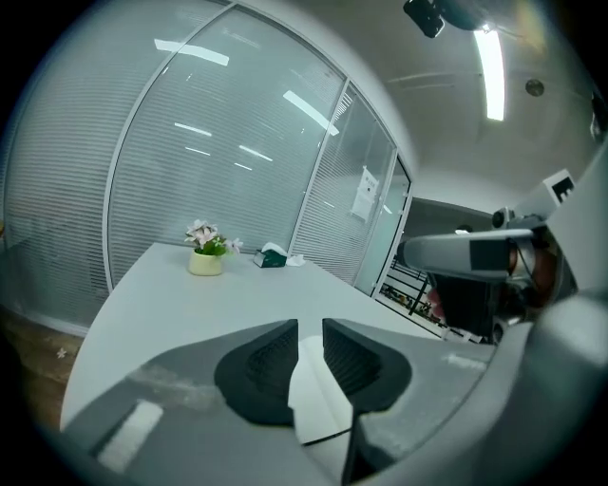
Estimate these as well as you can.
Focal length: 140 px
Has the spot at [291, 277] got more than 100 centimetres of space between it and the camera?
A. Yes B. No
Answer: B.
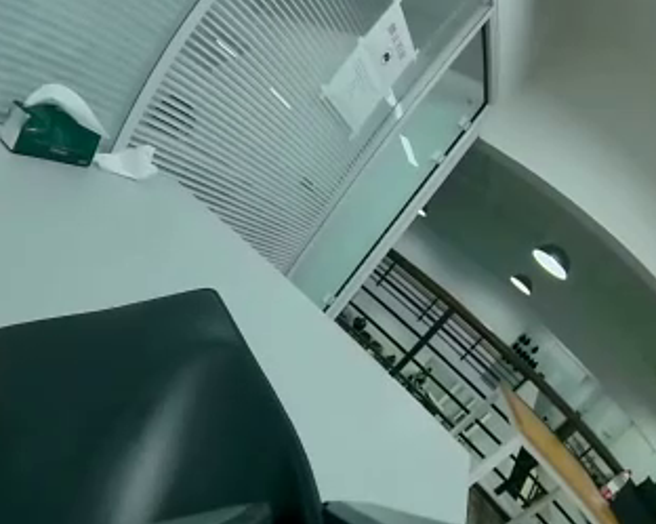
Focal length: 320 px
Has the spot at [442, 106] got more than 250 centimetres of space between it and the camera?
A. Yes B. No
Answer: B.
